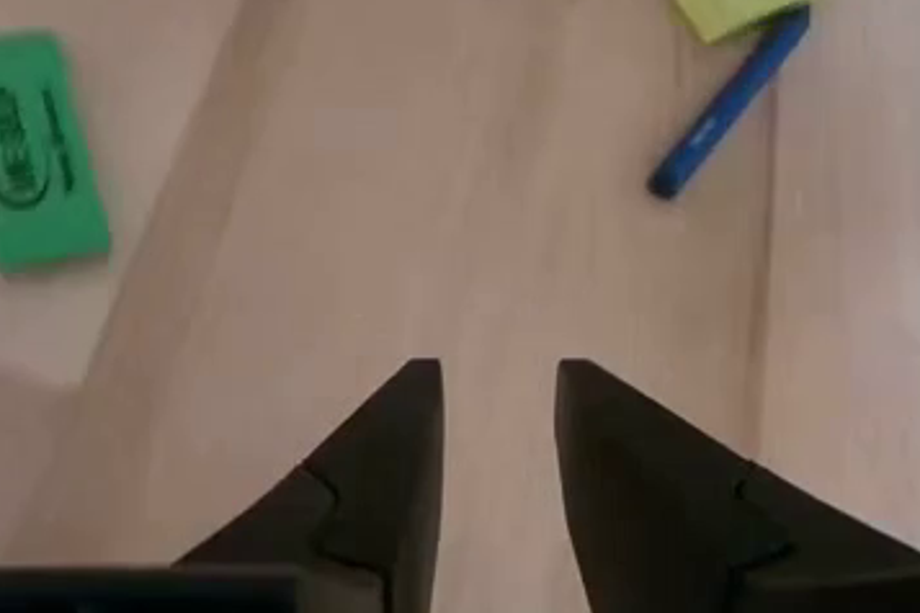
Query: You're trying to reach the blue pen. Move left or right?
Result: For the blue pen, it's right.
Query: Would a 0.23m advance of the TCP along its approach vector fall short of the blue pen?
Result: no
Query: What lateral offset separates the green eraser at (11, 86) from the gripper's fingertips?
Result: 0.091m to the left or so.
Query: Looking through the wrist camera, do I go up or down to face the green eraser at (11, 86) head-on?
Result: In the picture, up.
Query: What vertical jog, in the end effector's frame, puts the fingertips in line with the blue pen?
Result: Around 0.004m up, I think.
